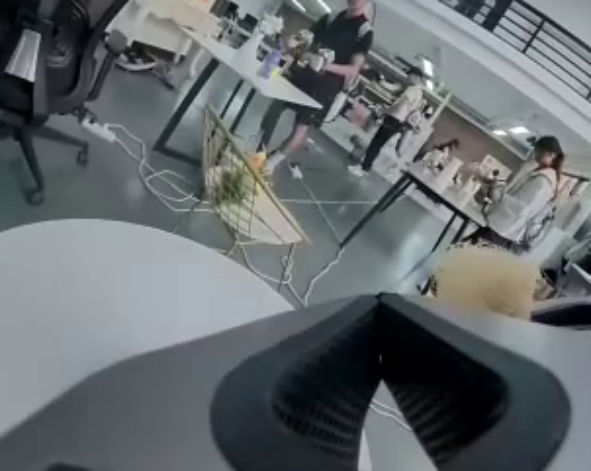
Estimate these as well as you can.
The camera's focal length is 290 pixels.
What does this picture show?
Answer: It shows a tilted view past a robot gripper into a large indoor workspace where people are standing around cluttered tables.
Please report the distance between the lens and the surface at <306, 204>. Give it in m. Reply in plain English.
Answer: The photo places the surface at <306, 204> at a depth of 2.36m.
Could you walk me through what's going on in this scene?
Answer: A gripper with two dark ribbed fingers looks out over a bright, busy workspace with a grey floor. Several people stand near tables covered with assorted items, and white cables snake across the floor. A black office chair is at the upper left, and a dark railing runs along the upper right.
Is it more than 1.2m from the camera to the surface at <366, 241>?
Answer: Yes
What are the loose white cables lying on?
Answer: The grey floor.
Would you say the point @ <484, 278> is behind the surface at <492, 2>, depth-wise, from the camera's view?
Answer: No
